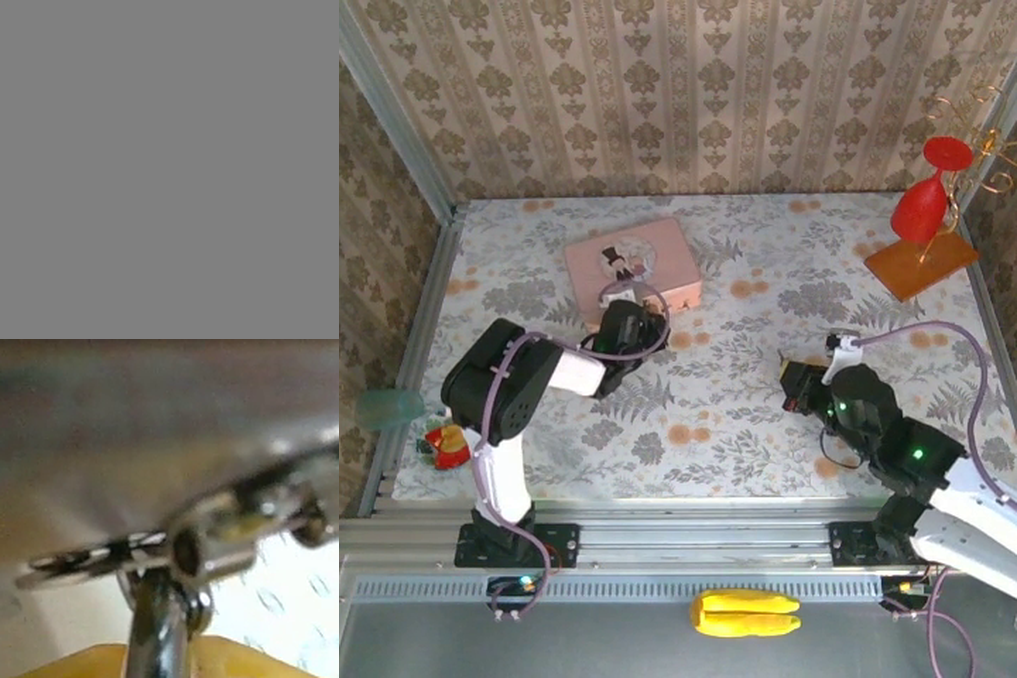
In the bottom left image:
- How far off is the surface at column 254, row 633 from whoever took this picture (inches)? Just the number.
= 5
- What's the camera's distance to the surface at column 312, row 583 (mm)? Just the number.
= 143
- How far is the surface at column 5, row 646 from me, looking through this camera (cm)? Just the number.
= 10
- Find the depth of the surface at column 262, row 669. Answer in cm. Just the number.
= 8
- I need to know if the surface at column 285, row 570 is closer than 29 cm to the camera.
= Yes
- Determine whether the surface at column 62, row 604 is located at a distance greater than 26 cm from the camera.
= No
